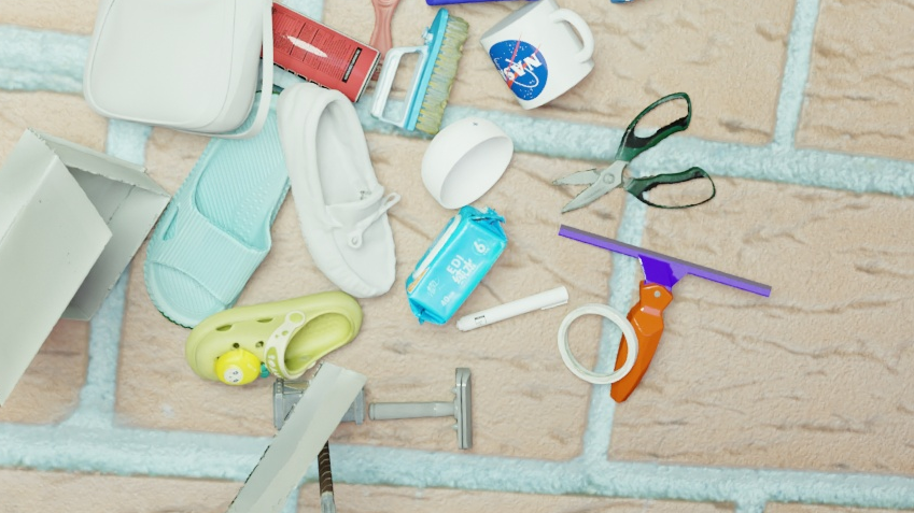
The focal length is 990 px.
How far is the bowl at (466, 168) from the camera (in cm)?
106.2
